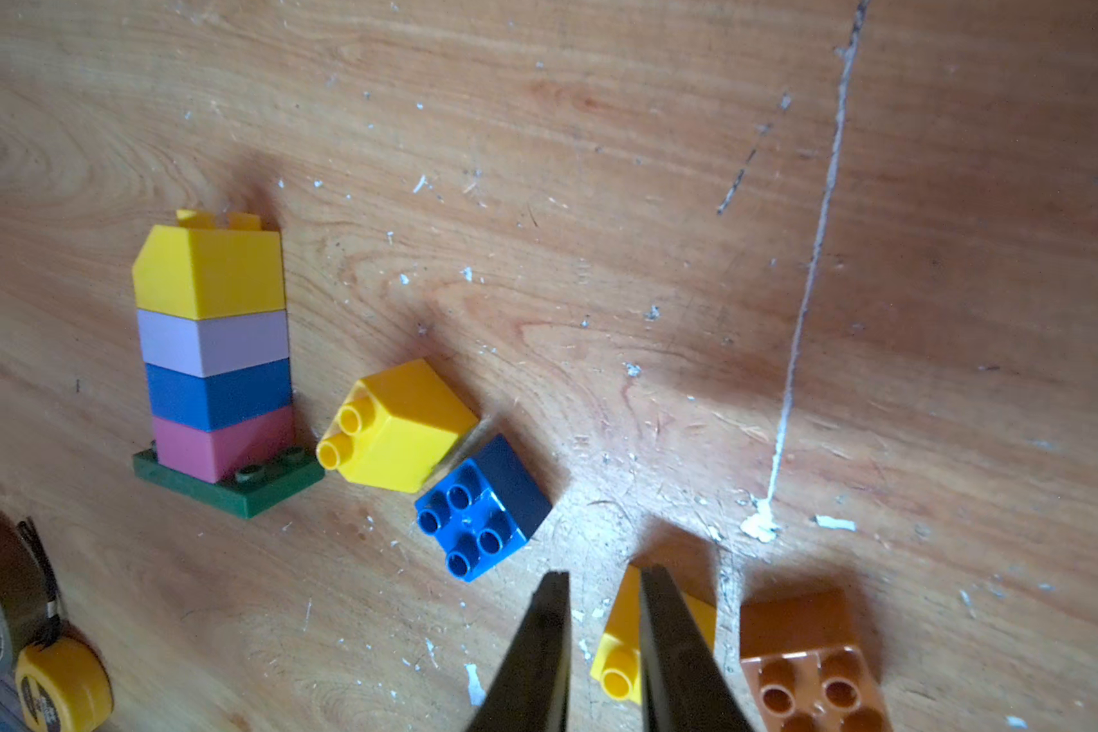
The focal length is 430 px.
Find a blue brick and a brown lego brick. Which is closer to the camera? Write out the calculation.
Blue brick: at (482, 509), depth ≈ 14.2 cm
Brown lego brick: at (817, 691), depth ≈ 11.5 cm
Depths: 11.5 < 14.2
Closer: brown lego brick
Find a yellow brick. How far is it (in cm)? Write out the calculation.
Position in the image: (401, 418)
Edges: (349, 392), (434, 466)
Size in the image = √((434 − 349)² + (466 − 392)²) = 113 px
Real size ≈ 3.5 cm
Depth = focal length × real size / size in the image = 430 × 3.5 / 113 = 13.3 cm
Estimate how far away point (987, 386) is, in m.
0.108
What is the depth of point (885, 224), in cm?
10.8
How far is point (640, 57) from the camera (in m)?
0.119
